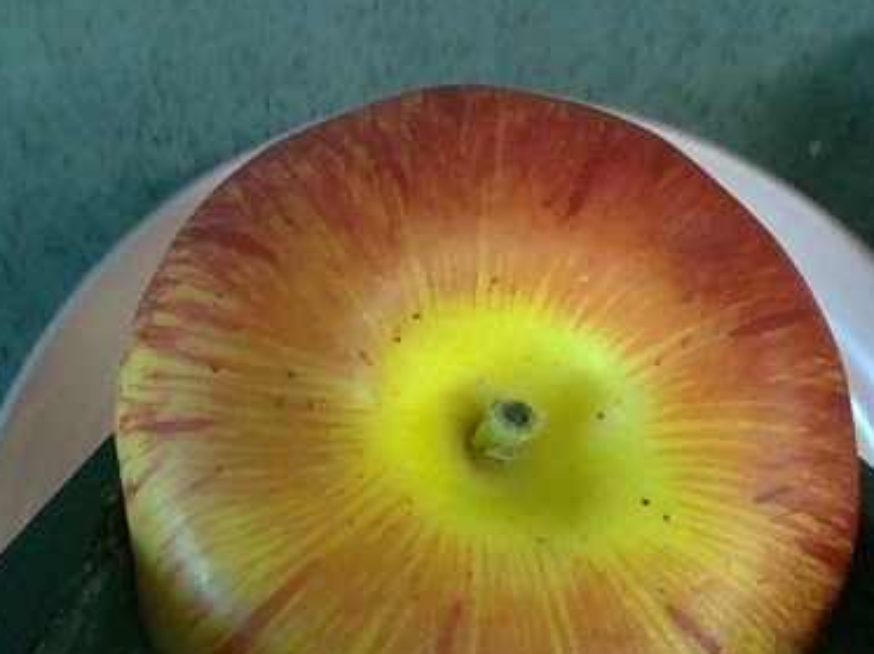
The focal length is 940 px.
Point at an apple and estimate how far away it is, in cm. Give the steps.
Position in the image: (486, 416)
Edge pixels: (115, 432), (851, 432)
Size in the image = 851 - 115 = 736 px
True size: about 6.2 cm
Depth = focal length * true size / size in the image = 940 * 6.2 / 736 = 7.9 cm
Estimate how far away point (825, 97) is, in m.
0.240
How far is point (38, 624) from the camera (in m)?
0.066
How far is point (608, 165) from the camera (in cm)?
8.6
